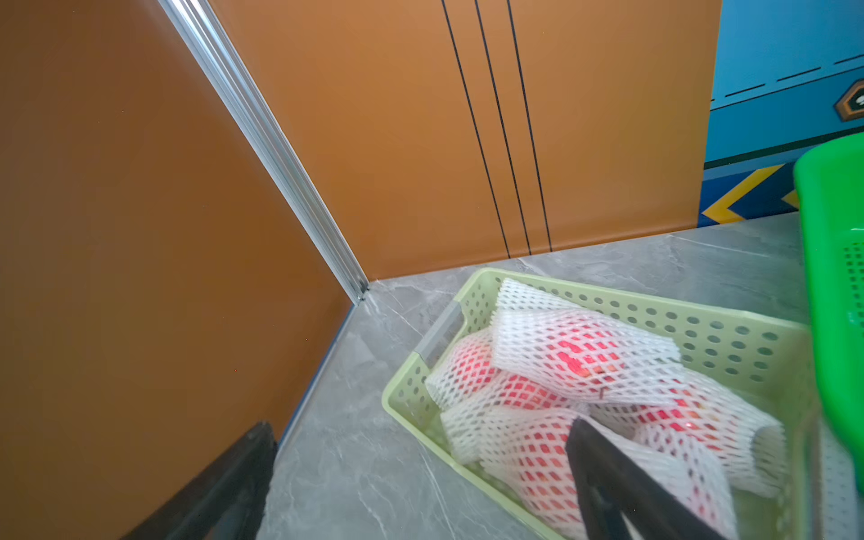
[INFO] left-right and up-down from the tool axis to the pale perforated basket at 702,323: right by 24.4 centimeters / down by 7.3 centimeters
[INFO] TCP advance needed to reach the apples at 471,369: 17.8 centimeters
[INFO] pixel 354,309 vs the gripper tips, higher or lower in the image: higher
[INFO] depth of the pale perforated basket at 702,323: 26.3 centimeters
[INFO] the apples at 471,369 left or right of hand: right
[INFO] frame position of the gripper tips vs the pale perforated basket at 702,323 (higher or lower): lower
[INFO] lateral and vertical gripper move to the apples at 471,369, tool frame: right by 5.3 centimeters / down by 14.9 centimeters
